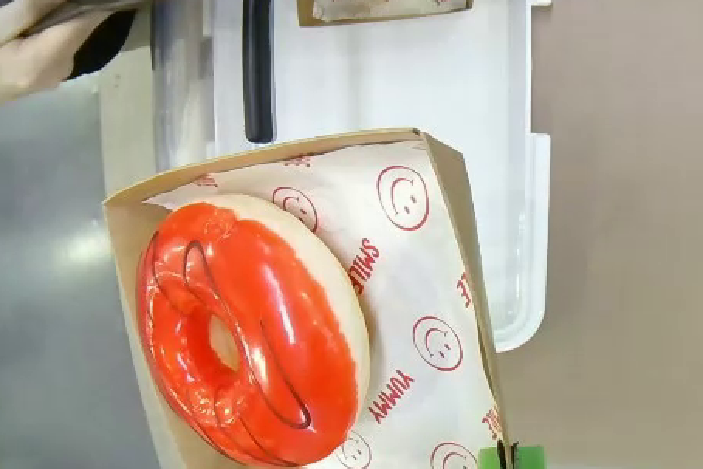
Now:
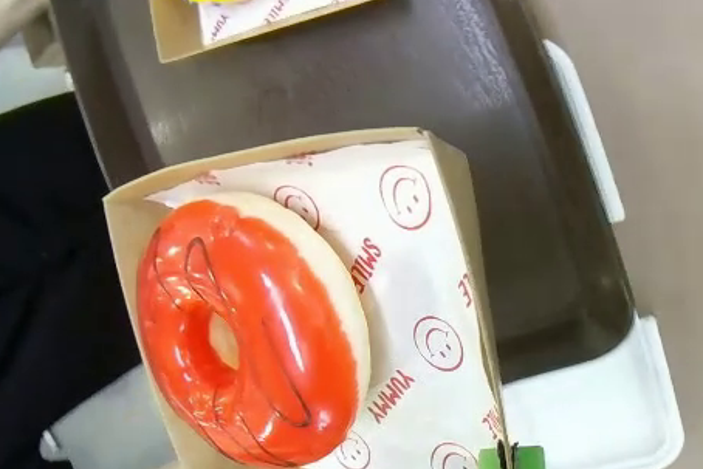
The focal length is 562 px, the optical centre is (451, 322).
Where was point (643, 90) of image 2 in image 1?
out of view
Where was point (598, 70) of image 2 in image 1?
out of view
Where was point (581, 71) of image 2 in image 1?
out of view
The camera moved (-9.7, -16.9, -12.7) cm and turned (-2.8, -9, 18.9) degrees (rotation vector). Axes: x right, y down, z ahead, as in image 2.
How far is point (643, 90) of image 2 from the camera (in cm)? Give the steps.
Same point in image 1: out of view, so can't triangulate
Depth by eye: about 45.1 cm
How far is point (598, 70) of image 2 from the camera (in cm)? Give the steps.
Same point in image 1: out of view, so can't triangulate
Depth by eye: about 44.9 cm
